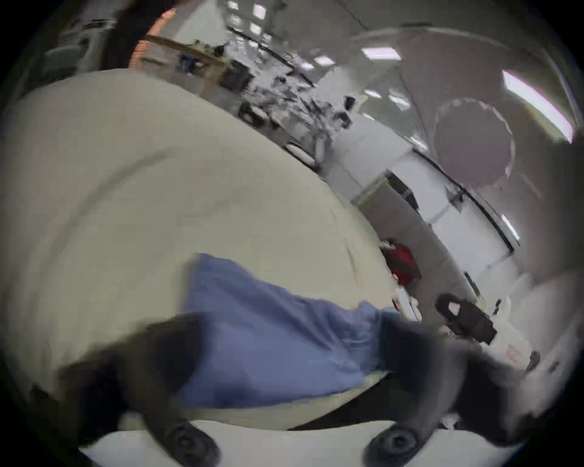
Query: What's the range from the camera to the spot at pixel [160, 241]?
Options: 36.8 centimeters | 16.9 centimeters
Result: 16.9 centimeters
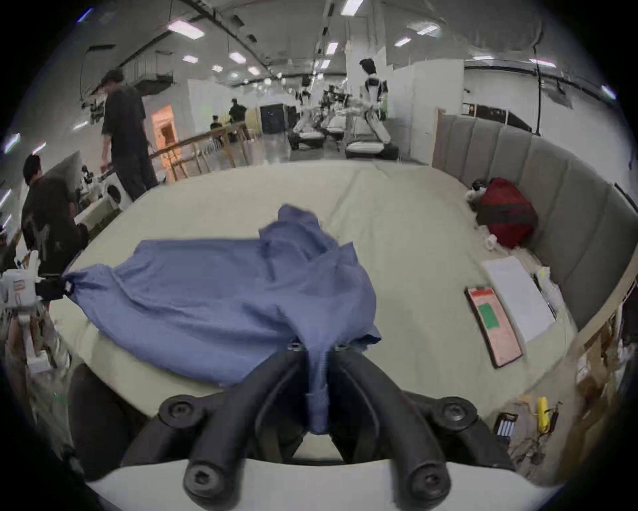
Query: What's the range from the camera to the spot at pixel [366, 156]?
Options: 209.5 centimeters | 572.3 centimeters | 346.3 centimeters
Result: 209.5 centimeters
